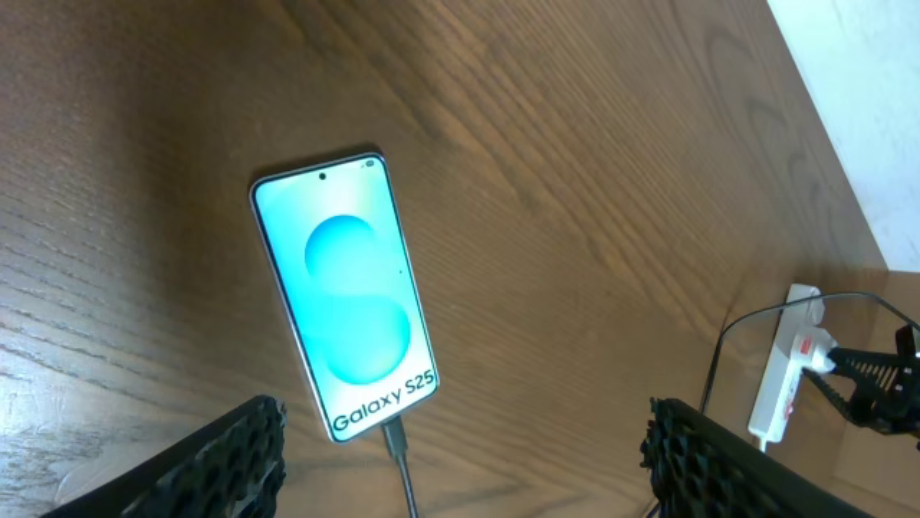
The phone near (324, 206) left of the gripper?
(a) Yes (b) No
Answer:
(a) Yes
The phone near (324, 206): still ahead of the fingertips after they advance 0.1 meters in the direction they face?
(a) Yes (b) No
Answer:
(a) Yes
